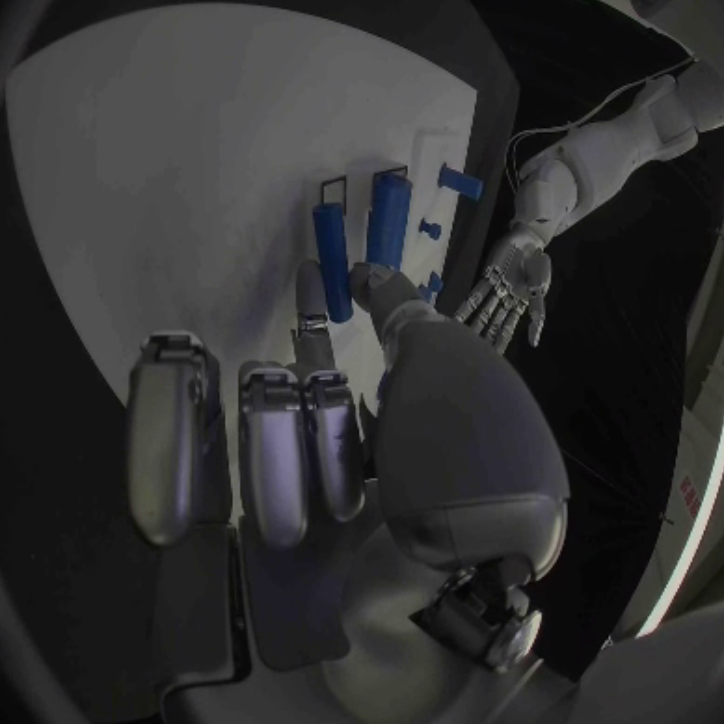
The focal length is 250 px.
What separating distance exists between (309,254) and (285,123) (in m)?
0.062

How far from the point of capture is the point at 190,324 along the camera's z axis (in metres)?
0.097

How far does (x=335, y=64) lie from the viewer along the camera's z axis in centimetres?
9.1

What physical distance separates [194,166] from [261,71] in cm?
4.2

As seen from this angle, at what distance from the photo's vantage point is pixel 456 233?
14.96 inches

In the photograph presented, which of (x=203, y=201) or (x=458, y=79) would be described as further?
(x=458, y=79)

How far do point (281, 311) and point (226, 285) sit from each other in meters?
0.041

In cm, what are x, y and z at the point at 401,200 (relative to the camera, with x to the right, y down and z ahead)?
(2.4, -7.8, 13.7)

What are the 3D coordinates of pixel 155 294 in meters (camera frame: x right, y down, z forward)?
(-0.083, -0.020, 0.078)

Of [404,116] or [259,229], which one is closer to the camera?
[259,229]

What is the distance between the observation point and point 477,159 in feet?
1.065

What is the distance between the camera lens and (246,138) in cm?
8.1

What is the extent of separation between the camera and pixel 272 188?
0.335ft

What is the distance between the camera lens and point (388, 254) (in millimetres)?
157

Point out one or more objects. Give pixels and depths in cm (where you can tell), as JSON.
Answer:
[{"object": "block", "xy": [386, 214], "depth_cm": 13.9}, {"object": "bar", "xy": [334, 257]}]

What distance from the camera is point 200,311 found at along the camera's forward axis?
0.099 m

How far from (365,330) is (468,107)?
25.1cm

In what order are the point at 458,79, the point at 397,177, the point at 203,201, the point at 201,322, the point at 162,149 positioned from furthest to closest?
the point at 458,79 > the point at 397,177 > the point at 201,322 > the point at 203,201 > the point at 162,149
